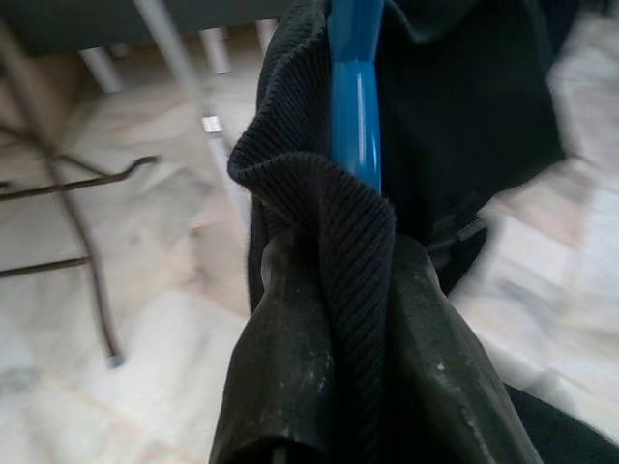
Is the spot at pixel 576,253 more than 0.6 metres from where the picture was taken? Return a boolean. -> True
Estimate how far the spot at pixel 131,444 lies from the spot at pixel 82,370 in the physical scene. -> Approximately 0.202 metres.
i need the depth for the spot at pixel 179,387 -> Approximately 0.812 metres.
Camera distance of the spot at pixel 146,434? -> Approximately 0.776 metres.
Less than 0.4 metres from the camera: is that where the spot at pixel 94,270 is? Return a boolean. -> False
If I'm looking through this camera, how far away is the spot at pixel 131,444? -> Approximately 0.771 metres.
